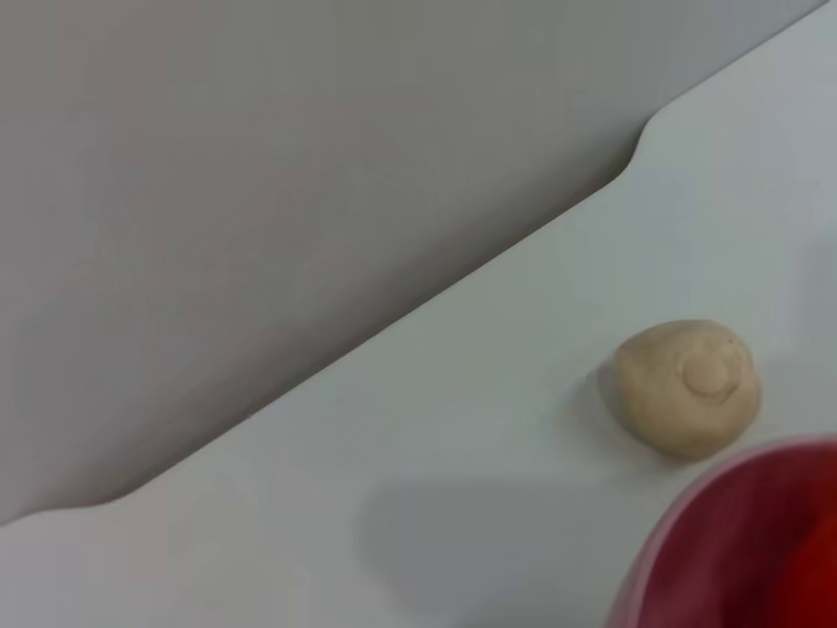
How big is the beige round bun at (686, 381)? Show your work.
Real span ≈ 5.6 cm
Edge pixels: (672, 323), (705, 456)
Span in the image = sqrt((705 - 672)^2 + (456 - 323)^2) = 137 px
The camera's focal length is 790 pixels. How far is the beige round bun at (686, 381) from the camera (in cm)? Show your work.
Depth = focal length * real span / span in the image = 790 * 5.6 / 137 = 32.3 cm
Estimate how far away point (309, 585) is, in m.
0.33
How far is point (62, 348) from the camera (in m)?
0.33
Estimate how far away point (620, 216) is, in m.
0.42
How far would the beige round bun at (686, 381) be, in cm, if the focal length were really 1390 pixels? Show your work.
Depth = focal length * real span / span in the image = 1390 * 5.6 / 137 = 56.8 cm
